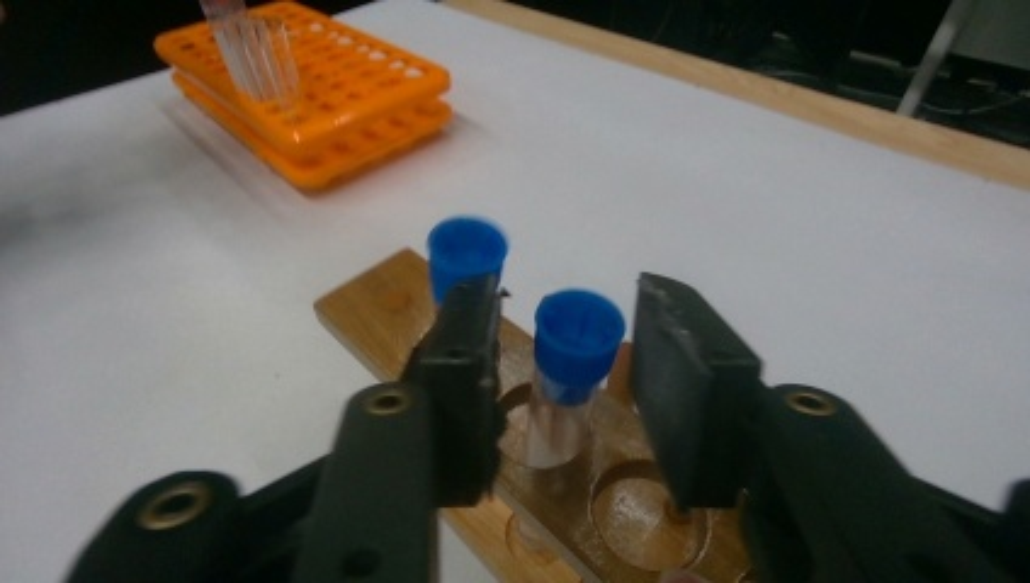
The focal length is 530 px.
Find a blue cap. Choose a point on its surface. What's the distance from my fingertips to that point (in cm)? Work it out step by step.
Where the fingertips would meet: pixel (555, 321), depth ~ 11.2 cm
Blue cap: pixel (581, 326), depth ~ 8.2 cm
Ahead = object depth - fingertip depth = 8.2 - 11.2 = -3.0 cm
Right of the fingertips ~ 0.2 cm
Down from the fingertips ~ -0.1 cm
Straight-line distance = sqrt(ahead**2 + right**2 + down**2) = sqrt((-3.0)**2 + 0.2**2 + (-0.1)**2) = 3.0 cm
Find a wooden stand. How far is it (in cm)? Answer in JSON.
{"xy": [591, 506], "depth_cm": 10.8}
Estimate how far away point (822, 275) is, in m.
0.270
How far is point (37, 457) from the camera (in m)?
0.216
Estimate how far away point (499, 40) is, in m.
0.515
